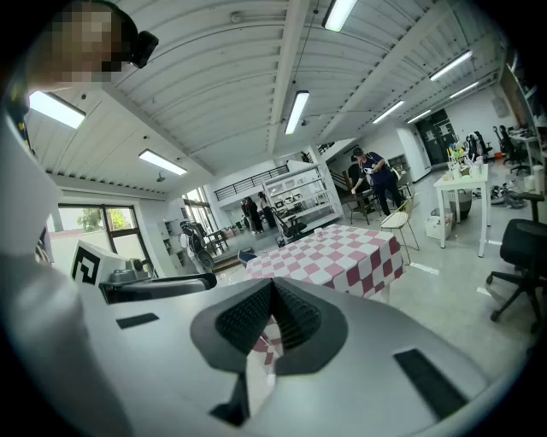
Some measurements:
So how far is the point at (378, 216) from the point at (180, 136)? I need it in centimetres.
458 cm.
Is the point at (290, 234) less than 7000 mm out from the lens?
Yes.
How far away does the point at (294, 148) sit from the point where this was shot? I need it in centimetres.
399 cm.
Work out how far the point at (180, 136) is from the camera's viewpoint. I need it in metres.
1.78 m.
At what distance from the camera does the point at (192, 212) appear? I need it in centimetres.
472 cm.
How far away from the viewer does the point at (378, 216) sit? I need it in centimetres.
270 cm.
